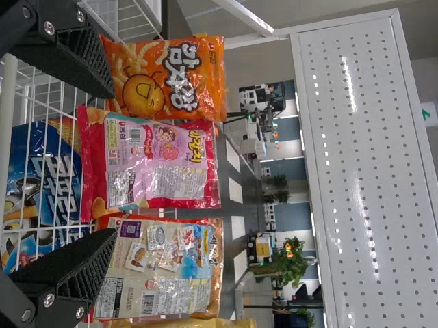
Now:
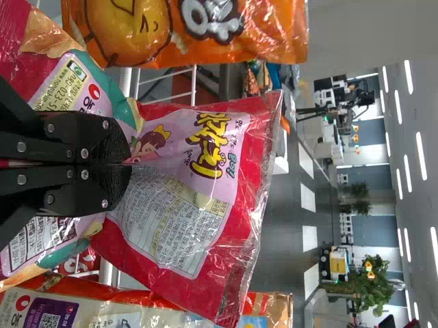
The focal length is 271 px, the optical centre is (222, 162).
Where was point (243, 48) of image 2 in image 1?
[198, 114]
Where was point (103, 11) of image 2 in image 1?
[133, 95]
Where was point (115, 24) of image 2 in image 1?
[138, 102]
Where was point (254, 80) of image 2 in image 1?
hidden
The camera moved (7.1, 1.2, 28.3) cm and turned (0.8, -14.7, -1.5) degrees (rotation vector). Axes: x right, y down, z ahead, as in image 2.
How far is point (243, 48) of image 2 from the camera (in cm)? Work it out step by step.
In image 1: (198, 114)
Lens distortion: small
With the camera's turn undone = (198, 114) rotated by (-0.8, 14.7, 1.5) degrees = (269, 118)
Parallax in y = 118 - 48 = 70 px
Pixels from centre = 118 - 162 = -44 px
Depth = (focal length * move down - pixels from centre * move ahead) / parallax = (271 * 1.2 - (-44) * 28.3) / 70 = (325.2 - (-1245.2)) / 70 = 1570.4 / 70 = 22.4 cm
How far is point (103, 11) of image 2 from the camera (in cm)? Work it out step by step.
In image 1: (133, 95)
Lens distortion: small
With the camera's turn undone = (133, 95) rotated by (-0.8, 14.7, 1.5) degrees = (207, 101)
Parallax in x = 207 - 103 = 104 px
Pixels from centre = 207 - 222 = -15 px
Depth = (focal length * move right - pixels from centre * move ahead) / parallax = (271 * 7.1 - (-15) * 28.3) / 104 = (1924.1 - (-424.5)) / 104 = 2348.6 / 104 = 22.6 cm
